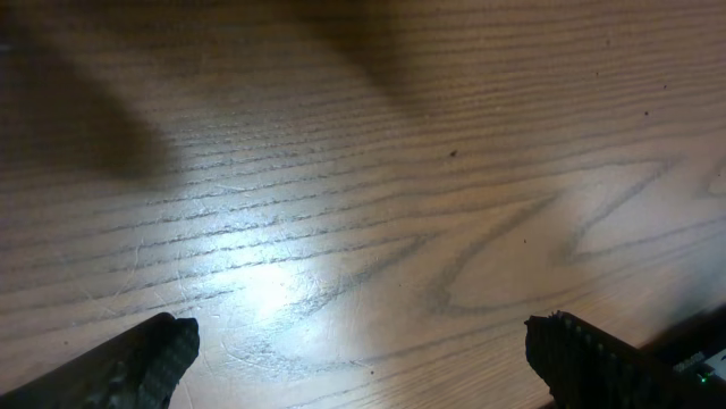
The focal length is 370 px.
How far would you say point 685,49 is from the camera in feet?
0.69

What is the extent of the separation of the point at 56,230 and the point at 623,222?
30.6 cm

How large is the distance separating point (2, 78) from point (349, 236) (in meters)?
0.12

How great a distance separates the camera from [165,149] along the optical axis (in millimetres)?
122

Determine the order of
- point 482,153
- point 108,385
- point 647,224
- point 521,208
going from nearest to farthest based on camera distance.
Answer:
point 108,385 < point 482,153 < point 521,208 < point 647,224

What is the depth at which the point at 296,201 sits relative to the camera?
14.9 cm

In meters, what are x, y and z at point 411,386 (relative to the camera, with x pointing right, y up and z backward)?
(0.027, -0.111, -0.224)

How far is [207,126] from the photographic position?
0.12 meters

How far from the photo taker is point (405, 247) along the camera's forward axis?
18.0cm

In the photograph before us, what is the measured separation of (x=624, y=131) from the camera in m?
0.21

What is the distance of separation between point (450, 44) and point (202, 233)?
12.3 cm

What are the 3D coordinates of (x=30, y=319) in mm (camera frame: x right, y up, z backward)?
(-116, -39, -125)

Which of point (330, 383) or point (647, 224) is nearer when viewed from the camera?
point (330, 383)

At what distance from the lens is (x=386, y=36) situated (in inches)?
5.43

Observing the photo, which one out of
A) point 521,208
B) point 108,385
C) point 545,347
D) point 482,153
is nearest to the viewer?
point 108,385

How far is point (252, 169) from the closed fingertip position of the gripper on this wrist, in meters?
0.07

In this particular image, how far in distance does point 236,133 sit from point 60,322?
9.2 cm

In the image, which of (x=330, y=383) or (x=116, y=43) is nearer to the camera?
(x=116, y=43)

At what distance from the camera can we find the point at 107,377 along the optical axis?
0.07m

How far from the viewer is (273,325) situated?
0.546 ft

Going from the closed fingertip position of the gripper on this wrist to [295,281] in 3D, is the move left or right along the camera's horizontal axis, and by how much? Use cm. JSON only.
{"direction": "left", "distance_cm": 3.0}

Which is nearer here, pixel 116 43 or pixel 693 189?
pixel 116 43

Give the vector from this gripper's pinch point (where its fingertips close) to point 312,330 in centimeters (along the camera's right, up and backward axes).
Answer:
(-2.5, -2.6, -8.1)

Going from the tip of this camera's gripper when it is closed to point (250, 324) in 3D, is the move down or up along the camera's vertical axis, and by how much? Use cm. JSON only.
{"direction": "down", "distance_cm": 1.9}

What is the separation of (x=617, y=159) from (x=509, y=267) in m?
0.09

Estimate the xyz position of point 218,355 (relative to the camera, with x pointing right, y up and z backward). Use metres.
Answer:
(-0.065, -0.066, -0.161)
